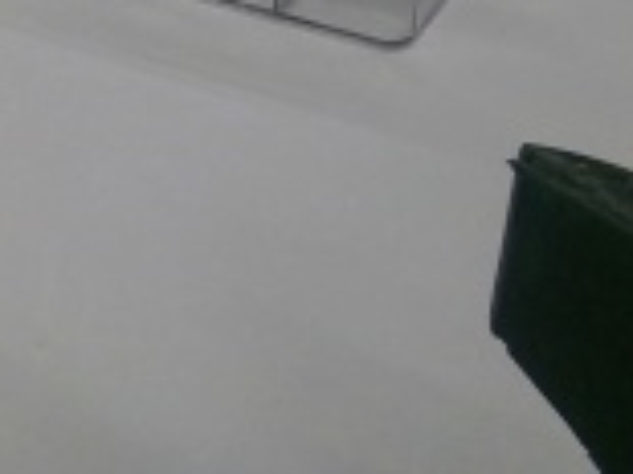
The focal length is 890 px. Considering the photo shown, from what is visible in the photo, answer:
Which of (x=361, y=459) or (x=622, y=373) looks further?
(x=361, y=459)

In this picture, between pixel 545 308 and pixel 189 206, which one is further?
pixel 189 206

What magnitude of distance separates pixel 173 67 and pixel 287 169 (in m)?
0.057

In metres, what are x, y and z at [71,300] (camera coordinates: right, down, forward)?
(-0.057, 0.015, 0.200)

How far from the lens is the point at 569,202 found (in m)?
0.093

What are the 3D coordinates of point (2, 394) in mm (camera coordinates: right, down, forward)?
(-66, 34, 181)

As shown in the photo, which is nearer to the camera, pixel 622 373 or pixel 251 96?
pixel 622 373

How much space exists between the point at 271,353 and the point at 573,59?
14.0 cm

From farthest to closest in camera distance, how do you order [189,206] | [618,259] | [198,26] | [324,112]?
[198,26]
[324,112]
[189,206]
[618,259]

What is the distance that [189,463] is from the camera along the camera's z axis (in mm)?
175

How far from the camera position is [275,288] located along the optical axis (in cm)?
20.7

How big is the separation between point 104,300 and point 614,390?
134 millimetres

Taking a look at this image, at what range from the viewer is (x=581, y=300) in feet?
0.307

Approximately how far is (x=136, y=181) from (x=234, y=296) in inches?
1.84

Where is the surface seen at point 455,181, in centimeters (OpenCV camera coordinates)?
(3.4, -1.4, 23.7)

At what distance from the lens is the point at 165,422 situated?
180 millimetres

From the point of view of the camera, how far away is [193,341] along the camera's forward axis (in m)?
0.195

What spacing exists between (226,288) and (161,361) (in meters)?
0.025

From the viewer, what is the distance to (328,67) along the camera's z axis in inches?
10.56

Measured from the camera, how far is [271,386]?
0.189 meters

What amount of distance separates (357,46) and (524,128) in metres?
0.056

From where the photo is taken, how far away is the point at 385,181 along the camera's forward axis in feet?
0.772

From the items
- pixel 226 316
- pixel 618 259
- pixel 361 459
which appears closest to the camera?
pixel 618 259
